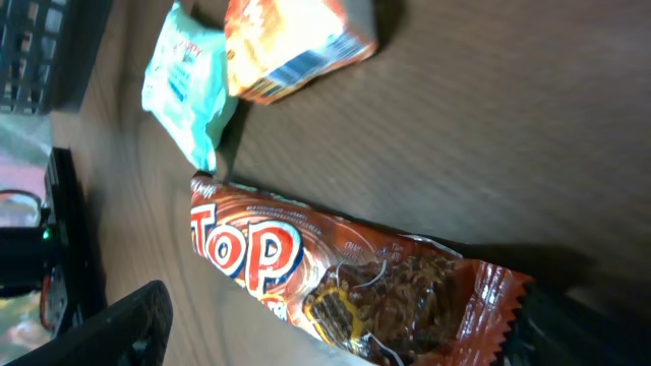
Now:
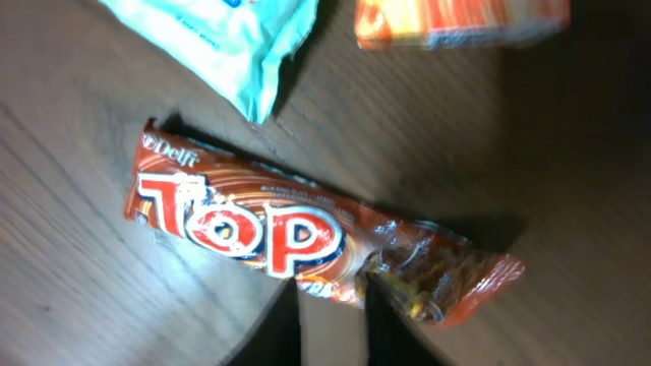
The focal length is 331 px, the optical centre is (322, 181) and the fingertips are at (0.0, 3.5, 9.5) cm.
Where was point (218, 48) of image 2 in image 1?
[180, 127]
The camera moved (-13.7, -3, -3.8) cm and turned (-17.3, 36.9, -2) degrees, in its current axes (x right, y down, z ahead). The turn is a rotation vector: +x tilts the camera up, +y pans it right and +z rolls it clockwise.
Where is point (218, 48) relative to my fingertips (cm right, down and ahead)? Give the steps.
In image 1: (180, 127)
Lens distortion: small
Corrected for the turn = (180, 127) rotated by (17.3, -36.9, 2) degrees = (-334, -120)
Parallax in x = -334 − 218 = -552 px
Pixels from centre = -334 − 322 = -656 px
Depth = (focal length × move right − pixels from centre × move ahead) / parallax = (331 × (-13.7) − (-656) × (-3.8)) / (-552) = (-4534.7 − 2492.8) / (-552) = -7027.5 / (-552) = 12.7 cm
Right of the camera = (x − centre x) × depth / focal length = (218 − 322) × 12.7 / 331 = -4.0 cm
Down from the camera = (y − centre y) × depth / focal length = (48 − 181) × 12.7 / 331 = -5.1 cm
From the fingertips = (right, down, depth) − fingertips = (-4.0, -5.1, 12.7) − (0.0, 3.5, 9.5) = (-4.0, -8.6, 3.2) cm
Between the fingers? no
